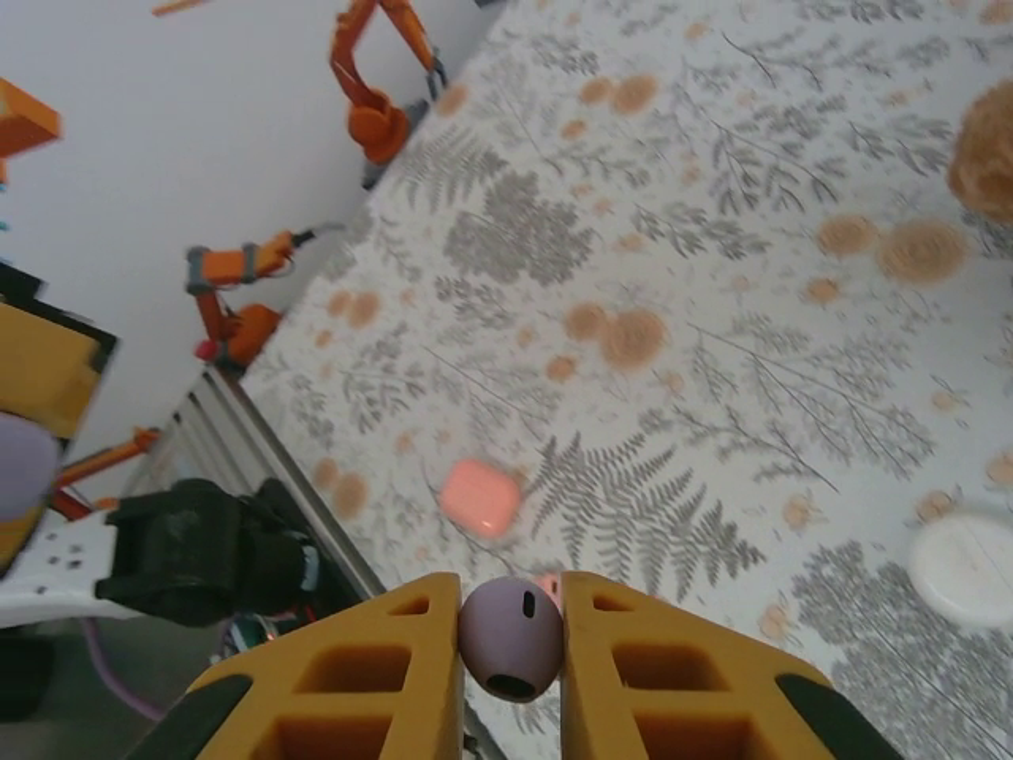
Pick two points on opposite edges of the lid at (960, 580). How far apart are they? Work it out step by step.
Physical size ≈ 4.8 cm
Edges: (960, 513), (960, 623)
Size in pixels = 623 - 513 = 110 px
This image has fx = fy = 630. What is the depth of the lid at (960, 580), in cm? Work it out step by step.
Depth = focal length · physical size / size in pixels = 630 · 4.8 / 110 = 27.5 cm
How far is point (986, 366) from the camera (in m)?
0.311
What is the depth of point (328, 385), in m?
0.588
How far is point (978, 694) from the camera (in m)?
0.271
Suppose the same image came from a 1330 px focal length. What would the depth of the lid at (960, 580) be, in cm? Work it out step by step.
Depth = focal length · physical size / size in pixels = 1330 · 4.8 / 110 = 58.0 cm
